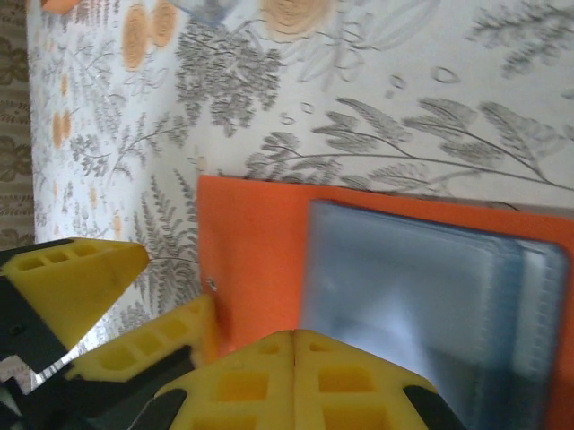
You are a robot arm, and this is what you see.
Prompt: What is the distance between the camera and the point at (512, 380)?
Response: 7.8 cm.

Prompt: Depth check: which is nearer the camera, the point at (194, 60) or the point at (296, 124)?
Response: The point at (296, 124) is closer.

Prompt: Please tell me the depth of the point at (419, 215) as seen from the camera.
Response: Somewhere near 9.6 cm.

Prompt: How far from the camera would you say the point at (96, 145) is?
Response: Roughly 28.7 cm from the viewpoint.

Prompt: Please give distance of the point at (369, 269) from the point at (96, 145).
Response: Looks like 27.0 cm.

Prompt: Give me the range from the camera to the point at (162, 373).
Response: Looks like 11.8 cm.

